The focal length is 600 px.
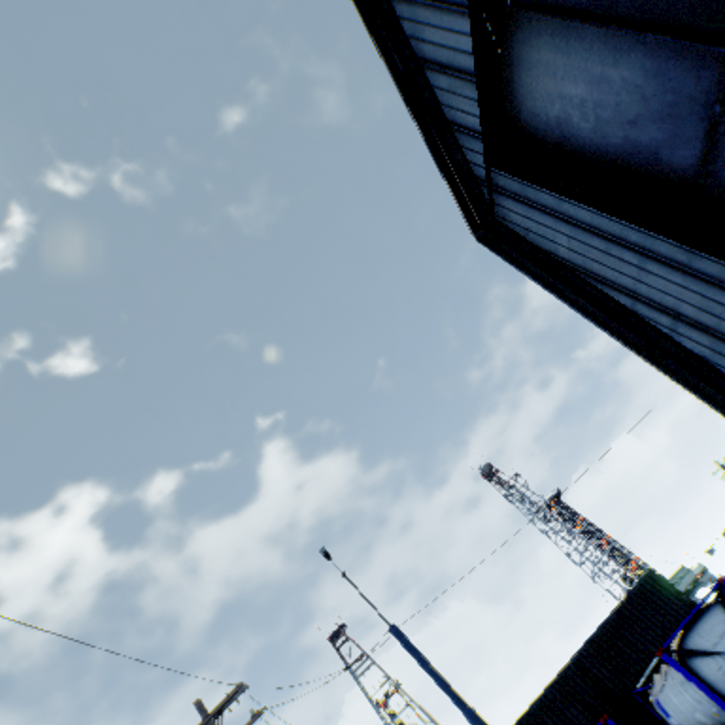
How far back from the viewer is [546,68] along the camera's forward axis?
11.7 meters

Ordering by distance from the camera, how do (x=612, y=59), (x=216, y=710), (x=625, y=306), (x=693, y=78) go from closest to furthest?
(x=693, y=78), (x=612, y=59), (x=625, y=306), (x=216, y=710)

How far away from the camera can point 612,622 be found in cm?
2955

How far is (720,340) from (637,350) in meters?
1.83

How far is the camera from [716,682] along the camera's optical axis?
15464mm

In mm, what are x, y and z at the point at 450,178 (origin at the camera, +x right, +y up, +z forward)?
(2133, 4388, 14935)

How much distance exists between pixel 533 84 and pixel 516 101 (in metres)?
0.65

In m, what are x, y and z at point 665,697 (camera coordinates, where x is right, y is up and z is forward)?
(9.74, -10.80, 18.77)

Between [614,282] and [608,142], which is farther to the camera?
[614,282]

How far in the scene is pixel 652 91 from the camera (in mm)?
10317

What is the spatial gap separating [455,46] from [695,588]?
75.2 m

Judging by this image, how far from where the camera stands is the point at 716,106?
9652 millimetres

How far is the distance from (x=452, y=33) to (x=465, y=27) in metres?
0.41

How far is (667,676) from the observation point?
58.1 ft

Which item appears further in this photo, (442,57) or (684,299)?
(442,57)

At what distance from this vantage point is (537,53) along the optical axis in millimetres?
11603

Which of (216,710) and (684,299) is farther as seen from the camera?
(216,710)

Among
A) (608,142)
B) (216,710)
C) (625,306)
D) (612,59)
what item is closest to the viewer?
(612,59)

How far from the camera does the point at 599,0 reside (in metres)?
9.30

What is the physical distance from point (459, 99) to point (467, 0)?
2.16 m

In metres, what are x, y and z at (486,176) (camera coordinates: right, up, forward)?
(2.84, 4.19, 14.13)

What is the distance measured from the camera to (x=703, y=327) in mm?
12122

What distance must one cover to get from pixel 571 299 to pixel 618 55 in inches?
213
